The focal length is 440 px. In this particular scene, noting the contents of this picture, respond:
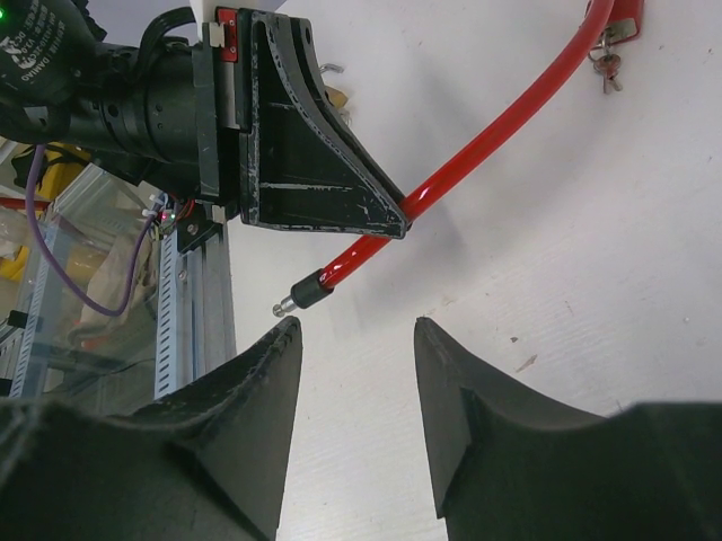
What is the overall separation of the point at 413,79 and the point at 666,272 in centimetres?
27.4

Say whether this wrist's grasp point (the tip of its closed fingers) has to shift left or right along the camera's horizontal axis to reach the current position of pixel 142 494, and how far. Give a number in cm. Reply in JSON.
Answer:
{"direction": "left", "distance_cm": 2.3}

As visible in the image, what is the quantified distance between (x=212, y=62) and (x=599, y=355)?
9.46 inches

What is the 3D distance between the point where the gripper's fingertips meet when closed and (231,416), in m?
0.082

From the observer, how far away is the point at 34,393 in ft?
2.208

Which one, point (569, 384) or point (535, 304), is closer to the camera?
point (569, 384)

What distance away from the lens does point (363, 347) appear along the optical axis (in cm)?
32.6

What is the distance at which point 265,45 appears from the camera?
7.59 inches

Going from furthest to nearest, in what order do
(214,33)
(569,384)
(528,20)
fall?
(528,20) → (569,384) → (214,33)

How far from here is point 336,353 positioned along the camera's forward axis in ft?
1.109

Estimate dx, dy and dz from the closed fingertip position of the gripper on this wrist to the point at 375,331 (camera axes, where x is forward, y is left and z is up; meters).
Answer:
(0.176, -0.011, -0.025)

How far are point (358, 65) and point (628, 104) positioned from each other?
0.278m

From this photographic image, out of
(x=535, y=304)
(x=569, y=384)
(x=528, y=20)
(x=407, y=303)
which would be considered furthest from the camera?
(x=528, y=20)

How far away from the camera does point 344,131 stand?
232mm

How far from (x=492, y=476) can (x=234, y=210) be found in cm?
19.0

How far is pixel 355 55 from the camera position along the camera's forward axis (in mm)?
472

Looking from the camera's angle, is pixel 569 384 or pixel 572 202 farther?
pixel 572 202

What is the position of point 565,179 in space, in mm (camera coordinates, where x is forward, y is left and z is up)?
(283, -132, 61)

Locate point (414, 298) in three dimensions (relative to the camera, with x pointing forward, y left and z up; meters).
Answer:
(0.316, -0.037, -0.018)

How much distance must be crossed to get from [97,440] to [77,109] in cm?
23.5

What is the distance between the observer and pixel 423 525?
25.5 cm

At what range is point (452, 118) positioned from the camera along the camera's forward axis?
35.8 cm

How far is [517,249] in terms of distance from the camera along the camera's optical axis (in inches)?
11.22

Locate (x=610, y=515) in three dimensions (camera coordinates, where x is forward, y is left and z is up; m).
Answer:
(0.040, -0.023, -0.022)

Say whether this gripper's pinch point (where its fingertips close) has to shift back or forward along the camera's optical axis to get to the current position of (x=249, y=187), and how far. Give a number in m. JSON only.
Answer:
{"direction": "forward", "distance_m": 0.070}

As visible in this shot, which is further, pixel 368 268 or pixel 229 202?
pixel 368 268

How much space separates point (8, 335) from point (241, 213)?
0.785 meters
